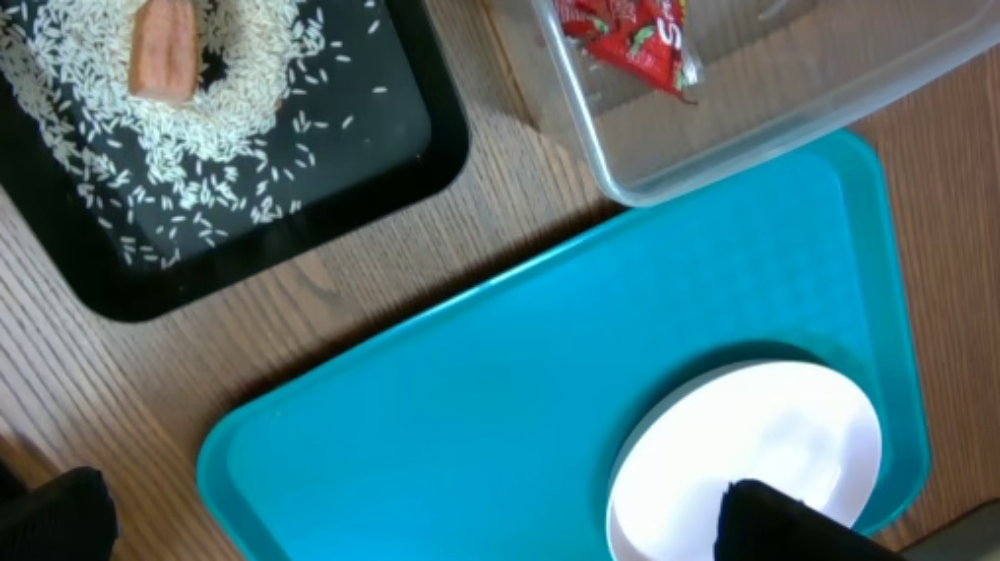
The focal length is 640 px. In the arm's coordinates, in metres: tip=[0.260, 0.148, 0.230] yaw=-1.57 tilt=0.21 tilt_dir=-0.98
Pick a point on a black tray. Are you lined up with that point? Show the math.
Black tray: pixel (373, 176)
Going straight down, the gripper lands at: (334, 187)
Offset right in the picture ~ 0.019 m
Offset up in the picture ~ 0.006 m
Picture right, in the arm's axes = (cos(yaw), sin(yaw)) = (cos(-1.57), sin(-1.57)) = (0.001, -1.000)
Picture up, in the arm's axes = (-sin(yaw), cos(yaw)) = (1.000, 0.001)
Move = offset right * picture right + offset up * picture up = 0.019 * (0.001, -1.000) + 0.006 * (1.000, 0.001) = (0.006, -0.019) m
Target = tip + move = (0.260, 0.148) + (0.006, -0.019) = (0.266, 0.129) m
Distance to move = sqrt(0.006**2 + (-0.019)**2) = 0.01992 m
Lined up (within 0.02 m)? 0.01992 < 0.02, so yes
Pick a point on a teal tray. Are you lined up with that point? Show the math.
Teal tray: pixel (404, 479)
Going straight down, the gripper lands at: (334, 187)
Offset right in the picture ~ 0.036 m
Offset up in the picture ~ -0.177 m
Picture right, in the arm's axes = (cos(yaw), sin(yaw)) = (cos(-1.57), sin(-1.57)) = (0.001, -1.000)
Picture up, in the arm's axes = (-sin(yaw), cos(yaw)) = (1.000, 0.001)
Move = offset right * picture right + offset up * picture up = 0.036 * (0.001, -1.000) + (-0.177) * (1.000, 0.001) = (-0.177, -0.036) m
Target = tip + move = (0.260, 0.148) + (-0.177, -0.036) = (0.083, 0.112) m
Distance to move = sqrt((-0.177)**2 + (-0.036)**2) = 0.181 m
Lined up (within 0.02 m)? 0.181 >= 0.02, so no
